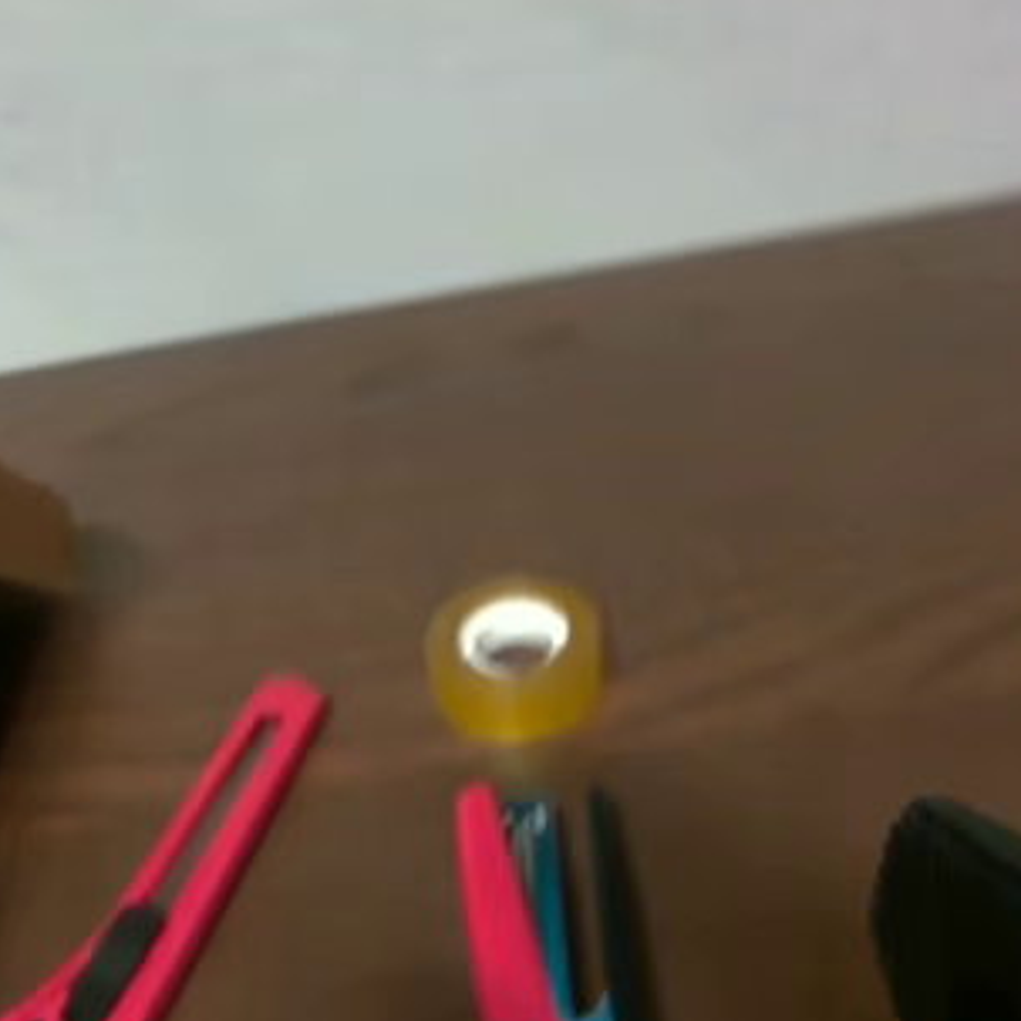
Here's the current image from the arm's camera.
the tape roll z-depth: 0.353 m.
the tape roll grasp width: 0.052 m.
